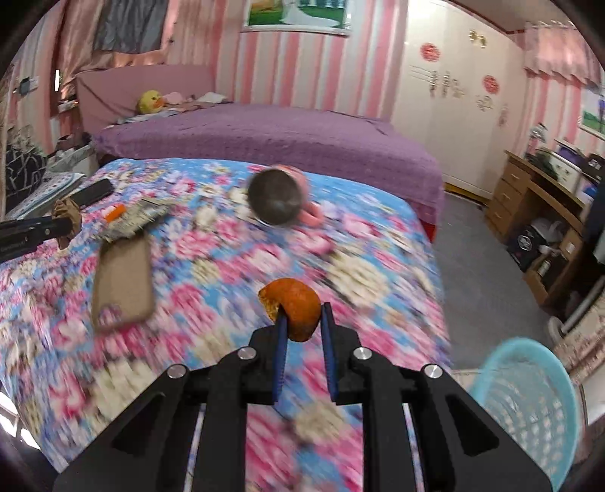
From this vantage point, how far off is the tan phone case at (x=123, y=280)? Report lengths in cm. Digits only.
20
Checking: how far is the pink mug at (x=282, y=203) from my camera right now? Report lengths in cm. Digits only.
31
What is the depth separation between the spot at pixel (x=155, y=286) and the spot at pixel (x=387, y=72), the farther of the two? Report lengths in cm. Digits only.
183
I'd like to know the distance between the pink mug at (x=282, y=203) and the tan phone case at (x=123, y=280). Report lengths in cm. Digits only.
23
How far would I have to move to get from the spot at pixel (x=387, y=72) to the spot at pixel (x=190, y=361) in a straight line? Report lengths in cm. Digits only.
306
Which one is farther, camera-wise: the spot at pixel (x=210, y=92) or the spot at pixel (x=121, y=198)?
spot at pixel (x=210, y=92)
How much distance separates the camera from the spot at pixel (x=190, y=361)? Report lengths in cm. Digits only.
15
